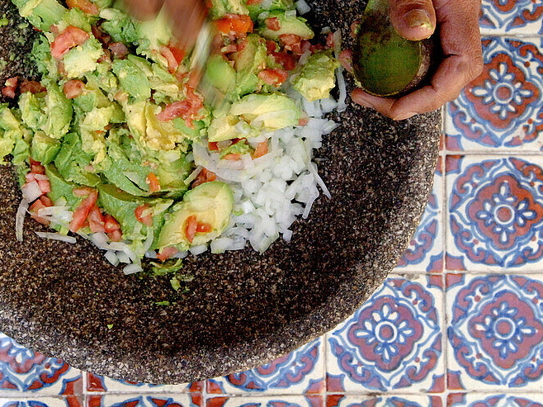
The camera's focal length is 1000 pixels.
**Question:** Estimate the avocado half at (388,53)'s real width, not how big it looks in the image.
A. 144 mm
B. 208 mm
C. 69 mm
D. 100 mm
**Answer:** C.

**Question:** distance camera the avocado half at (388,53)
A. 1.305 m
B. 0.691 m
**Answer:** B.

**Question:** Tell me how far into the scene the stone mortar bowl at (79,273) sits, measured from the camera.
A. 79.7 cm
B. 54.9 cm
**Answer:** A.

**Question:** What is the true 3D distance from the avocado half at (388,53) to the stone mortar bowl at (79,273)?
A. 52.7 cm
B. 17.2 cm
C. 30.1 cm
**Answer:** C.

